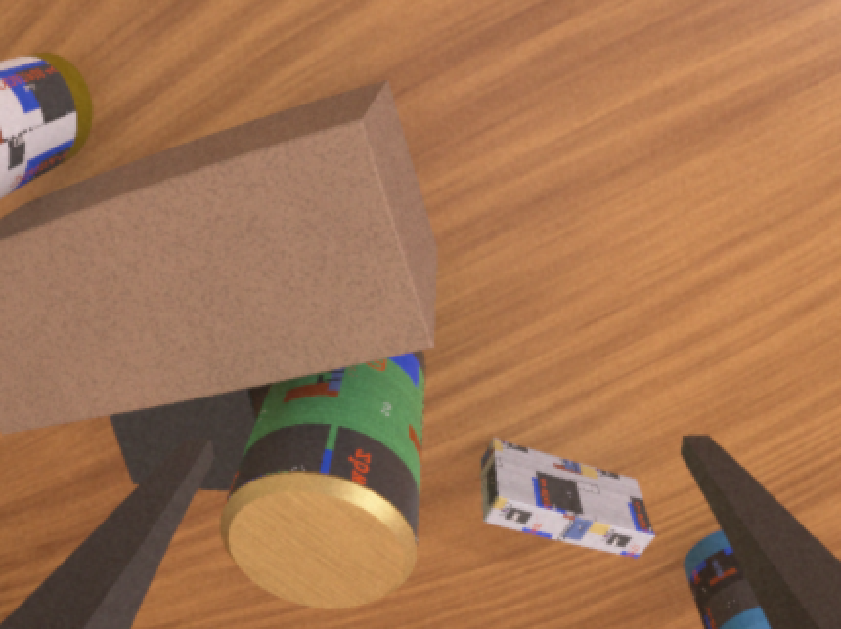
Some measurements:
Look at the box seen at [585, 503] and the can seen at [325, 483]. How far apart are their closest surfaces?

roughly 2 inches

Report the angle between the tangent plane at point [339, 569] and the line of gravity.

roughly 90 degrees

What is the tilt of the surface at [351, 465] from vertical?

roughly 0 degrees

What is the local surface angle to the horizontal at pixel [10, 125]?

roughly 90 degrees

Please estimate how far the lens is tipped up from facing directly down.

roughly 28 degrees

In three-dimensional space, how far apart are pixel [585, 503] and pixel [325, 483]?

roughly 6 inches

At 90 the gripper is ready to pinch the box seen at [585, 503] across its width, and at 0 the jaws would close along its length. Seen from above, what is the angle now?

roughly 22 degrees

